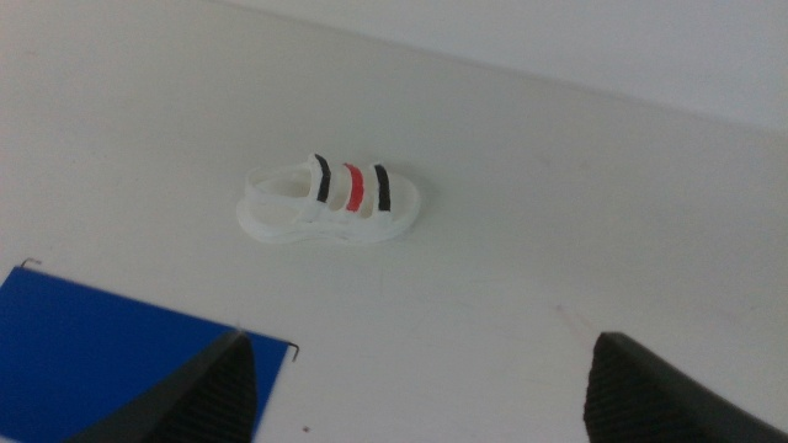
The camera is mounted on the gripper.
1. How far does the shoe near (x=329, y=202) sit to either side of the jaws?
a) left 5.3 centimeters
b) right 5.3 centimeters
a
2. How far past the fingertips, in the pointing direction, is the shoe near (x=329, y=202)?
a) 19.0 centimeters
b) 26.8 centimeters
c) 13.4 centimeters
b
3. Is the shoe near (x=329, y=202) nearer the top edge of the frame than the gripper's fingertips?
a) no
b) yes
b
